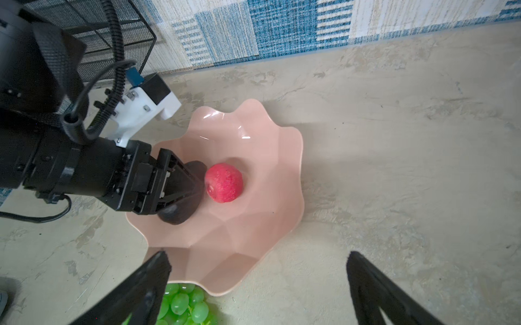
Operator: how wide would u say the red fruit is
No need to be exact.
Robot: 53 mm
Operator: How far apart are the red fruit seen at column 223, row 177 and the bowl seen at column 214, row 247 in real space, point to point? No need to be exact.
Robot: 87 mm
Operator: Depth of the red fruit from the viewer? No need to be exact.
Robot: 253 mm
